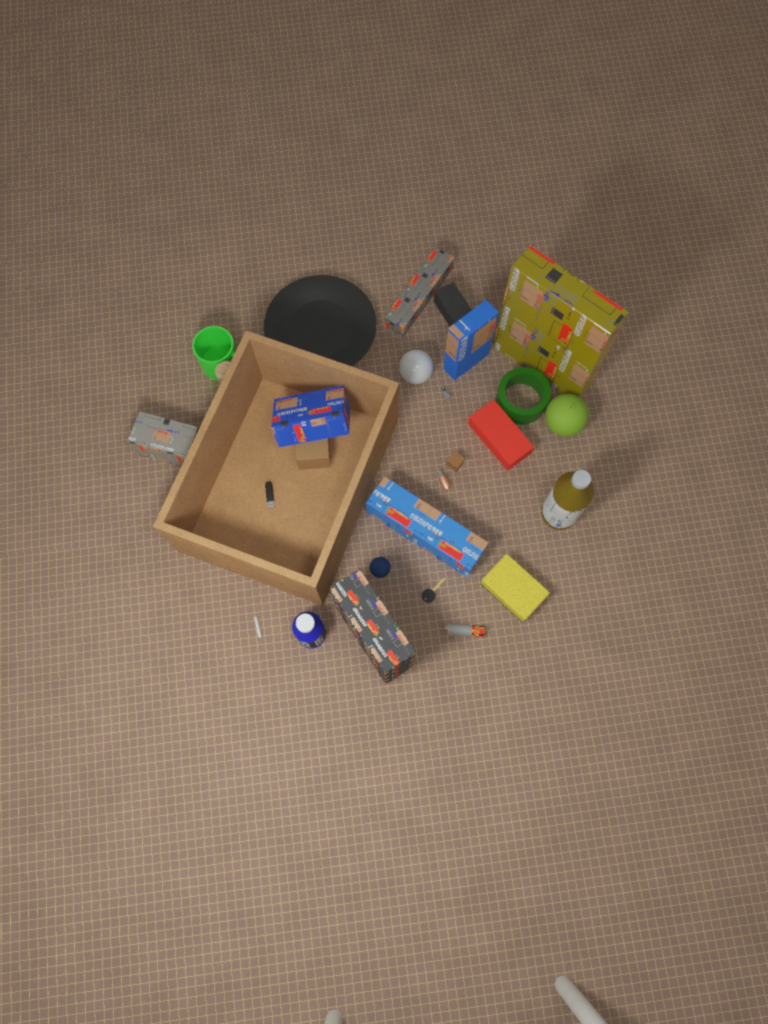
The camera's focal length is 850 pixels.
Out of the box seen at column 556, row 323 and the plate seen at column 323, row 318, closest to the camera is the box.
A straight line from the battery seen at column 464, row 630 to the box seen at column 556, row 323 would be 57cm long.
The estimated distance from the spot at column 313, row 422 to the plate seen at column 323, row 318 is 32cm.
The depth at the spot at column 695, row 501 is 164cm.
